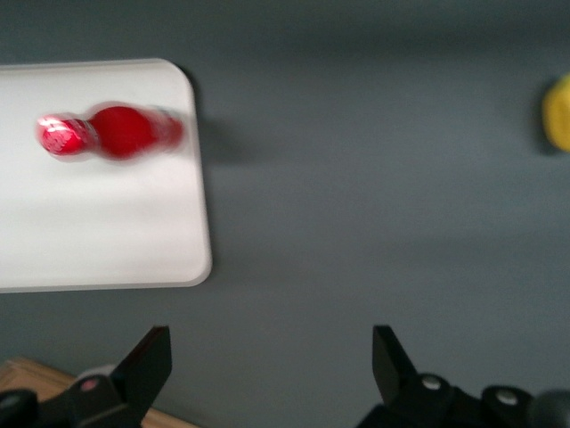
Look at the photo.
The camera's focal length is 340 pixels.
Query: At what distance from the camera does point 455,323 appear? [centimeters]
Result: 46
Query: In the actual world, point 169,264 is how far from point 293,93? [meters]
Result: 0.26
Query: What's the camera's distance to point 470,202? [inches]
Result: 16
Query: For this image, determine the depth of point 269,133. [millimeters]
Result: 398
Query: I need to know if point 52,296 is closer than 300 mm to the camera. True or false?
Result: false
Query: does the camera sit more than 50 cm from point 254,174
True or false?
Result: false
